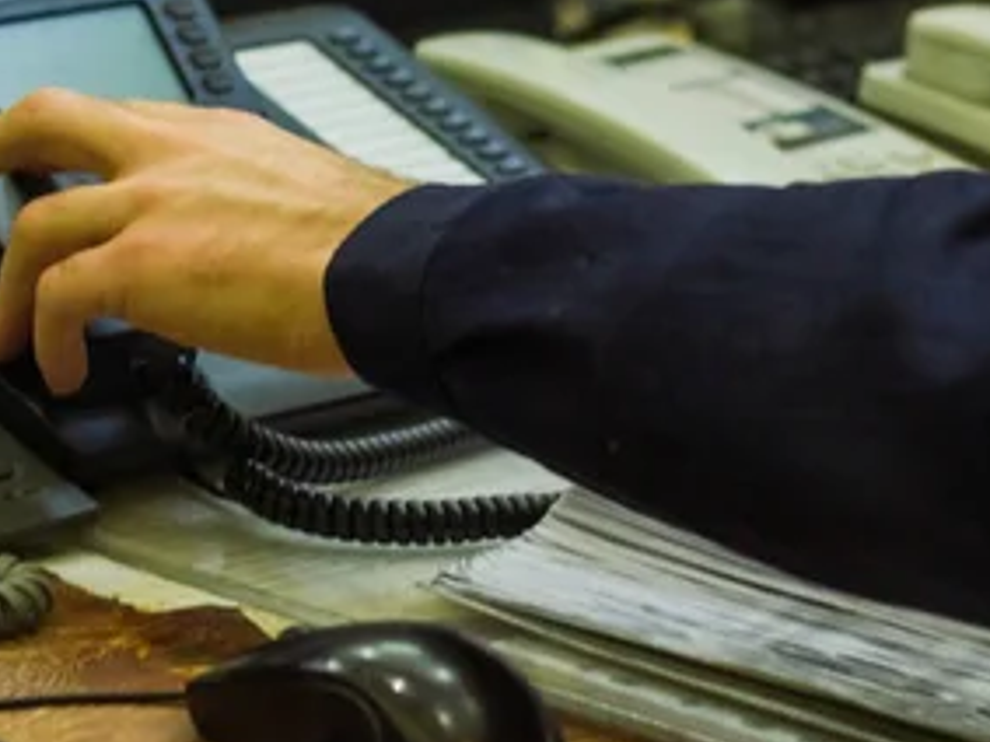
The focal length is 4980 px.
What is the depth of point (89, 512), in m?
1.420
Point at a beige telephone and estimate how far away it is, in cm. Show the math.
Pixel: (669, 110)
Opposite edges: (418, 54), (956, 166)
Size in pixels = sqrt((956 - 418)^2 + (166 - 54)^2) = 550 px
True size: about 18.9 cm
Distance = focal length * true size / size in pixels = 4980 * 18.9 / 550 = 171.1 cm
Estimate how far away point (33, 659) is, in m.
1.345
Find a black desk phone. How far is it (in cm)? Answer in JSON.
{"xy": [113, 47], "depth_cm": 157.3}
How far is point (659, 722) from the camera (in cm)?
130.6
